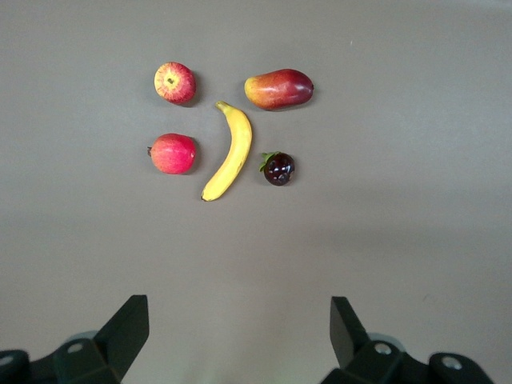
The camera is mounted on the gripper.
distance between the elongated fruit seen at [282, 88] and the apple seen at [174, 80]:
0.18 metres
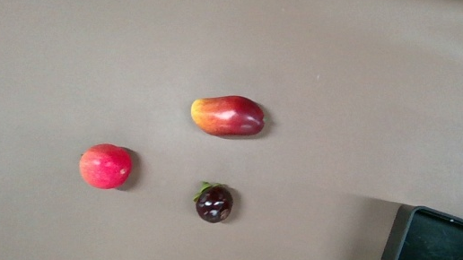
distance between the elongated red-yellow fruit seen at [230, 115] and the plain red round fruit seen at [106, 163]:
0.22 metres
